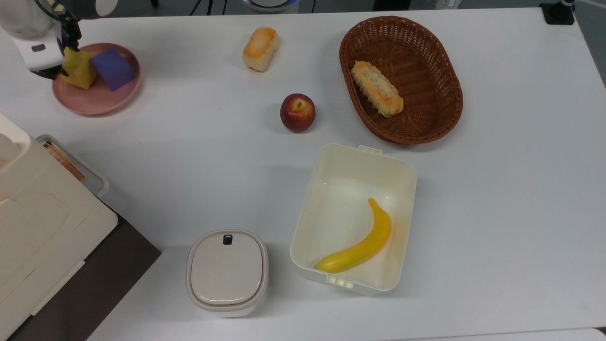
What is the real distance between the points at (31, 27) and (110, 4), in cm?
14.1
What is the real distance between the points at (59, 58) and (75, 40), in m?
0.191
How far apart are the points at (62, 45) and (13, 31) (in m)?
0.116
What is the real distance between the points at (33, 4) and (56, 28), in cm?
8.3
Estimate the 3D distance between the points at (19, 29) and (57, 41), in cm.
6.1
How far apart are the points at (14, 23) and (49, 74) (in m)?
0.208
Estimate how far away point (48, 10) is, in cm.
73.3
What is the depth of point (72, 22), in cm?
87.2
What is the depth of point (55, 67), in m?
0.903
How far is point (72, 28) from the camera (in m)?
0.880
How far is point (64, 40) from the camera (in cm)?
82.4
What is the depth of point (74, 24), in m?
0.880
